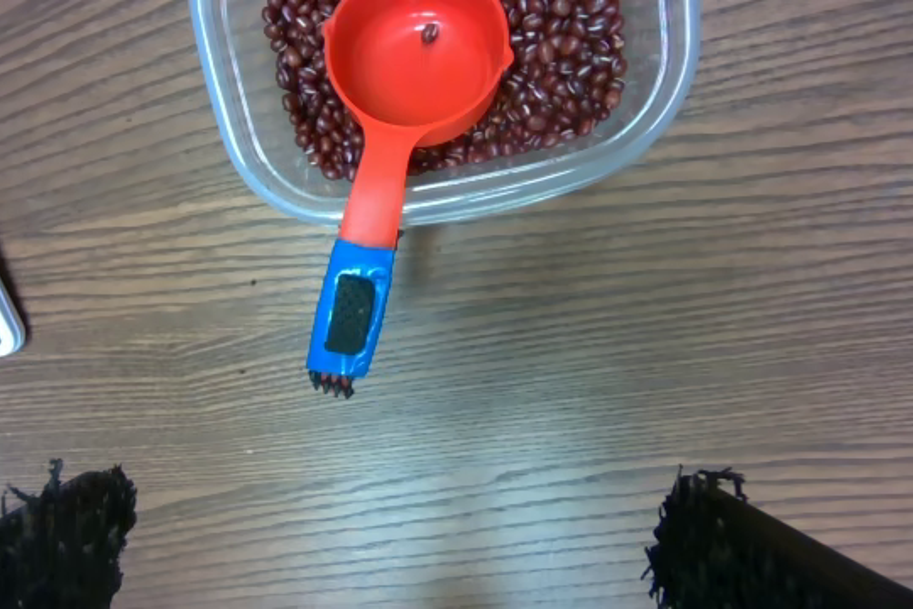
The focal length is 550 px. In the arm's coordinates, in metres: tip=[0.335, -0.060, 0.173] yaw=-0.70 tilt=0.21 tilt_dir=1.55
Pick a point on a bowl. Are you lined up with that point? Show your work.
Bowl: at (460, 193)
Going straight down, the gripper lands at: (453, 276)
Error right in the image ~ 0.005 m
Error up in the image ~ 0.045 m
Image right, in the arm's axes = (cos(yaw), sin(yaw)) = (cos(-0.70), sin(-0.70)) = (0.765, -0.644)
Image up, in the arm's axes = (-sin(yaw), cos(yaw)) = (0.644, 0.765)
Move = error right * image right + error up * image up = 0.005 * (0.765, -0.644) + 0.045 * (0.644, 0.765) = (0.033, 0.031) m
New position = tip + move = (0.335, -0.060) + (0.033, 0.031) = (0.368, -0.029) m
Length of the move = sqrt(0.033**2 + 0.031**2) = 0.045 m
Lined up (within 0.02 m)? 0.045 >= 0.02, so no
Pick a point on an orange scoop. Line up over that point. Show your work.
Orange scoop: at (418, 56)
Going straight down, the gripper lands at: (453, 276)
Error right in the image ~ -0.013 m
Error up in the image ~ 0.093 m
Image right, in the arm's axes = (cos(yaw), sin(yaw)) = (cos(-0.70), sin(-0.70)) = (0.765, -0.644)
Image up, in the arm's axes = (-sin(yaw), cos(yaw)) = (0.644, 0.765)
Move = error right * image right + error up * image up = -0.013 * (0.765, -0.644) + 0.093 * (0.644, 0.765) = (0.050, 0.080) m
New position = tip + move = (0.335, -0.060) + (0.050, 0.080) = (0.385, 0.020) m
Length of the move = sqrt(0.050**2 + 0.080**2) = 0.094 m
Lined up already (within 0.02 m)? 0.094 >= 0.02, so no
